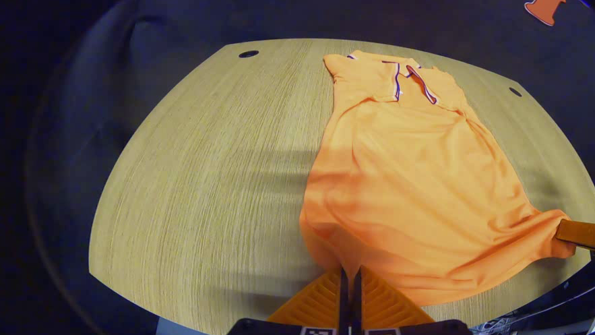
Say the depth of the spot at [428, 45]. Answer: I'd say 0.500 m.
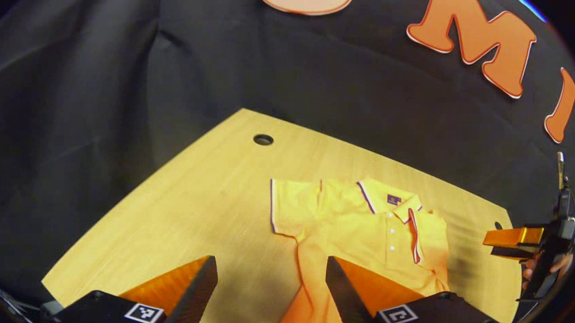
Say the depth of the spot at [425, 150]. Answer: I'd say 0.552 m.
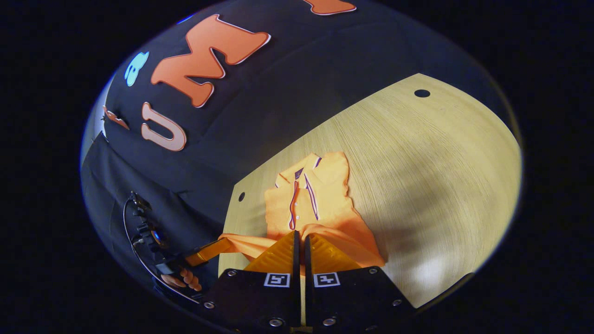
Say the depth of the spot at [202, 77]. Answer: I'd say 0.301 m.
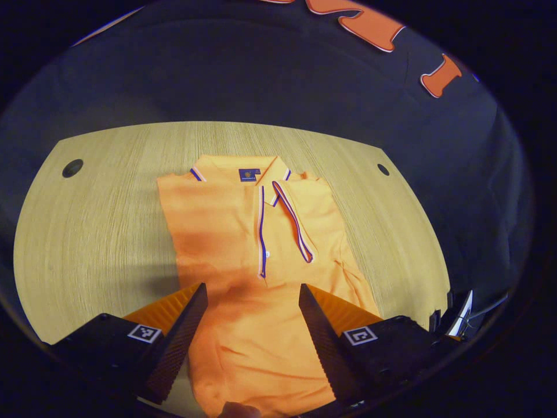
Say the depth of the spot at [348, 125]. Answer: I'd say 0.472 m.
